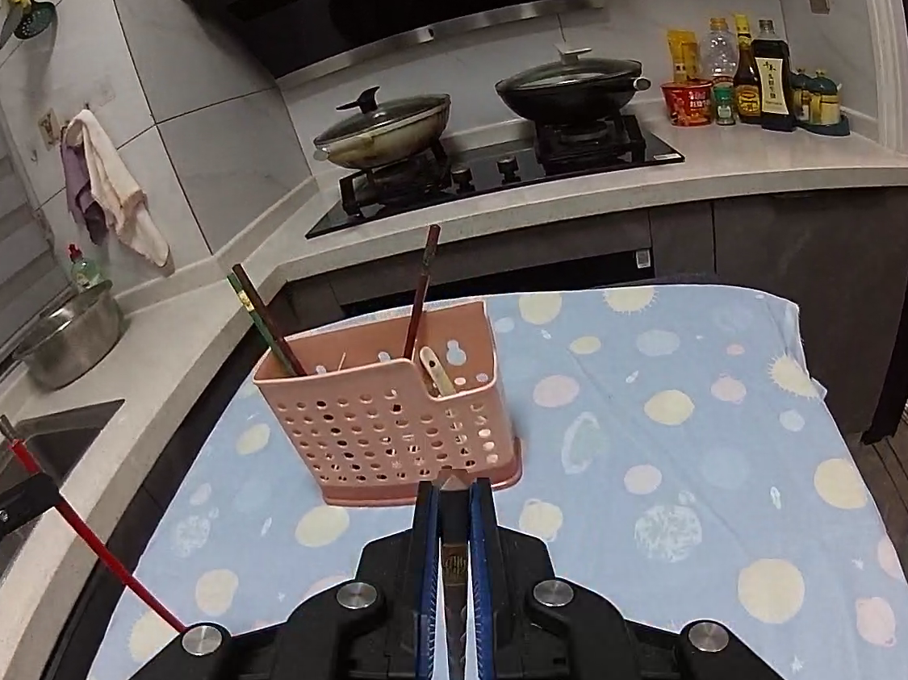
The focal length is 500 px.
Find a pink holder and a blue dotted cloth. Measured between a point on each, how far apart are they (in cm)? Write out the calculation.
Pink holder: pixel (365, 423), depth ≈ 37.6 cm
Blue dotted cloth: pixel (692, 481), depth ≈ 35.9 cm
Gap in the image plane ≈ 26.1 cm
Depth gap = 37.6 − 35.9 = 1.7 cm
Total distance = √(gap in the image plane² + depth gap²) = √(26.1² + 1.7²) = 26.2 cm
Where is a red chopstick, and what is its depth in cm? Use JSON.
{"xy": [410, 344], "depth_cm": 39.0}
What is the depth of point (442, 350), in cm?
40.5
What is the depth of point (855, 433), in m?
1.024
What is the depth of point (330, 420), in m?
0.380
